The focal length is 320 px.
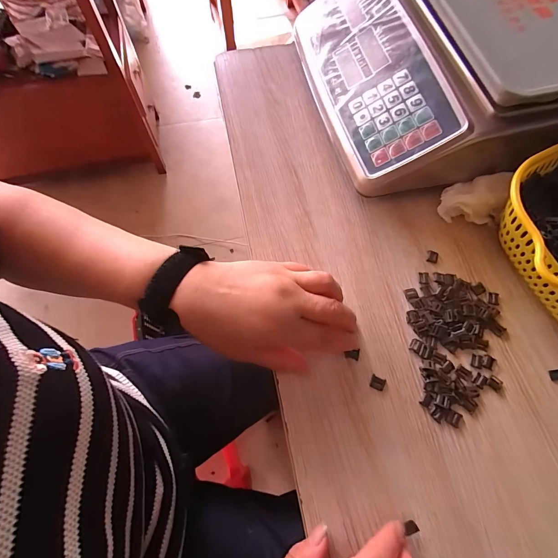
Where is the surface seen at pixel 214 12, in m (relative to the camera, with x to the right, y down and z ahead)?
(-0.434, -1.799, 2.194)

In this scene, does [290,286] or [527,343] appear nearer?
[290,286]

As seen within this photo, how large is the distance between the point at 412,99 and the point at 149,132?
3.684ft

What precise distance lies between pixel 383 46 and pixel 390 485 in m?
0.44

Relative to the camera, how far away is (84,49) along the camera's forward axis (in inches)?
38.52

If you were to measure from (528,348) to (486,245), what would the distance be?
4.30 inches

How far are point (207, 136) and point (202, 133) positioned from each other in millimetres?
36

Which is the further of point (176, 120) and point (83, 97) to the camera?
point (176, 120)

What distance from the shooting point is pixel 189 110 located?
1.52 m

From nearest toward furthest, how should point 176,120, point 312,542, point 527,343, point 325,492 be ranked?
1. point 312,542
2. point 325,492
3. point 527,343
4. point 176,120

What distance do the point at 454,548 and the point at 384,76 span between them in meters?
0.44

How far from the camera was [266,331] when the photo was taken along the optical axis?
0.26m

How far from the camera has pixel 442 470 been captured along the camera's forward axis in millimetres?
268

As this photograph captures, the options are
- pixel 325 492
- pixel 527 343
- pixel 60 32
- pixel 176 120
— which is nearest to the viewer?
pixel 325 492

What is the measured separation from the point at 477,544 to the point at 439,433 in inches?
3.13

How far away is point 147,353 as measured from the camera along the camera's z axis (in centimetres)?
45.8

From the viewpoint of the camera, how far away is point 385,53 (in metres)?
0.36

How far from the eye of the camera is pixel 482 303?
0.32 metres

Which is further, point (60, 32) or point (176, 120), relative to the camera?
point (176, 120)

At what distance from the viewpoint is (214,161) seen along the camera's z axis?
1.39 metres

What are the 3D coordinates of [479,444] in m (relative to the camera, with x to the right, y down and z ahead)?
(0.170, 0.140, 0.275)

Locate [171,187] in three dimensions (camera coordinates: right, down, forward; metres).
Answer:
(-0.458, -0.391, 1.383)

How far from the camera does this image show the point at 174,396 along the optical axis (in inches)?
16.69
